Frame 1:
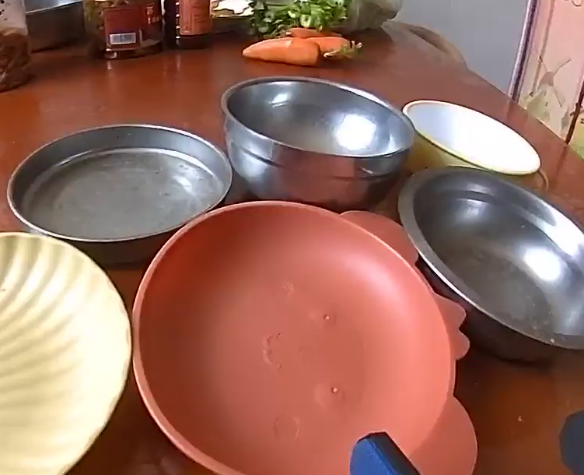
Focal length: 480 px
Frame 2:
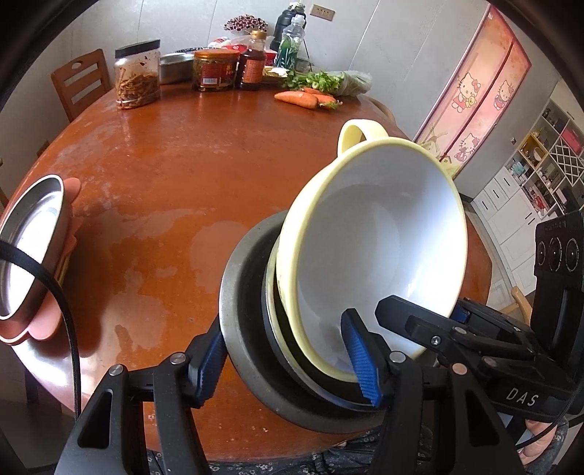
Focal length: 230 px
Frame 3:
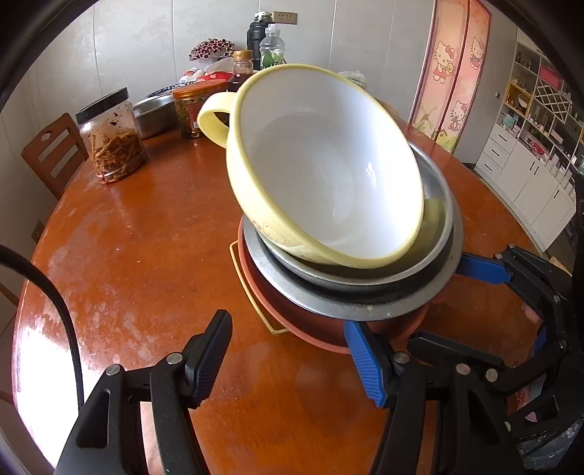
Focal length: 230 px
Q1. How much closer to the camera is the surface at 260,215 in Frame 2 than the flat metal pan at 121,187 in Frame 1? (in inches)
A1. 3.5

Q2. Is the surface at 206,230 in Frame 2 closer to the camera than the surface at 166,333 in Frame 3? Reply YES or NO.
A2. NO

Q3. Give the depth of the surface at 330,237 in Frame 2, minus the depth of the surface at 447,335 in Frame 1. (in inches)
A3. -3.1

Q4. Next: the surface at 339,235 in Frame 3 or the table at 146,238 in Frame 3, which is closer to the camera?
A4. surface at 339,235 in Frame 3

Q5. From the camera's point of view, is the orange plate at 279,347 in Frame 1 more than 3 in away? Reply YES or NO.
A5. YES

